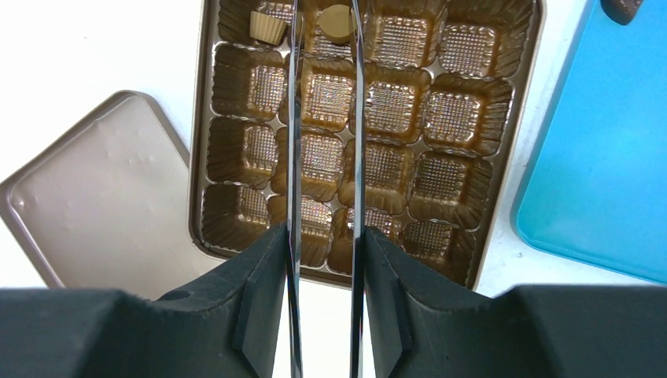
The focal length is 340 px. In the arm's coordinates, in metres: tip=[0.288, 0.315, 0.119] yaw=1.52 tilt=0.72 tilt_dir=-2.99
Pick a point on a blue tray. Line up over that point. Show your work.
Blue tray: pixel (591, 197)
Where the gripper would land: (350, 191)
Gap right in the image: about 0.162 m
Gap up in the image: about -0.001 m
Image right, in the arm's axes = (cos(yaw), sin(yaw)) = (cos(1.52), sin(1.52)) = (0.051, 0.999)
Image up, in the arm's axes = (-sin(yaw), cos(yaw)) = (-0.999, 0.051)
Move = gap right * image right + gap up * image up = 0.162 * (0.051, 0.999) + (-0.001) * (-0.999, 0.051) = (0.009, 0.162) m
Target = tip + move = (0.288, 0.315) + (0.009, 0.162) = (0.297, 0.477) m
Distance to move = sqrt(0.009^2 + 0.162^2) = 0.162 m
Already lined up (within 0.02 m)? 0.162 >= 0.02, so no
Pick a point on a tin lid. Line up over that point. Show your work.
Tin lid: pixel (93, 202)
Where the gripper would land: (350, 191)
Gap right in the image: about -0.223 m
Gap up in the image: about -0.019 m
Image right, in the arm's axes = (cos(yaw), sin(yaw)) = (cos(1.52), sin(1.52)) = (0.051, 0.999)
Image up, in the arm's axes = (-sin(yaw), cos(yaw)) = (-0.999, 0.051)
Move = gap right * image right + gap up * image up = -0.223 * (0.051, 0.999) + (-0.019) * (-0.999, 0.051) = (0.008, -0.224) m
Target = tip + move = (0.288, 0.315) + (0.008, -0.224) = (0.296, 0.091) m
Distance to move = sqrt(0.008^2 + (-0.224)^2) = 0.224 m
Already lined up (within 0.02 m)? 0.224 >= 0.02, so no
